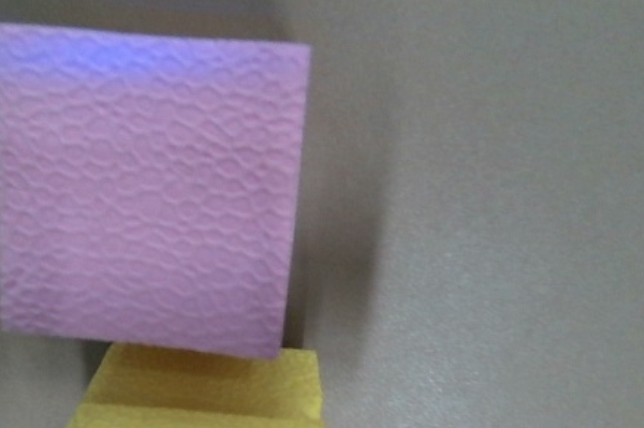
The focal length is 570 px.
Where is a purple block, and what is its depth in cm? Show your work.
Position in the image: (150, 150)
Endpoints: (127, 341), (149, 37)
Span in the image = sqrt((149 - 127)^2 + (341 - 37)^2) = 305 px
True span ≈ 5.7 cm
Distance = focal length * true span / span in the image = 570 * 5.7 / 305 = 10.7 cm
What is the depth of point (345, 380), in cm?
18.1
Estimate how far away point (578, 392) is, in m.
0.17
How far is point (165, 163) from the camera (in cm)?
10.4
